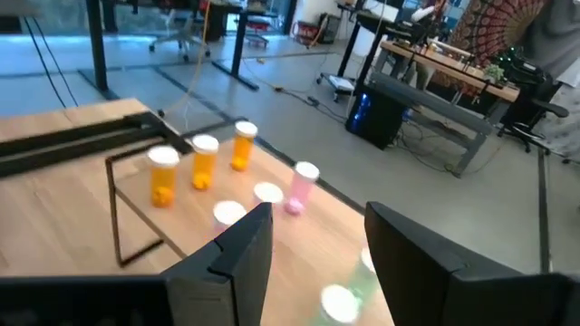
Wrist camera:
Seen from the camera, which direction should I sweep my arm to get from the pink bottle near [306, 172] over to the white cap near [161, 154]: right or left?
left
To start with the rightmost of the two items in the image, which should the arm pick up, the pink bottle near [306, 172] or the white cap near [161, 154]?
the pink bottle
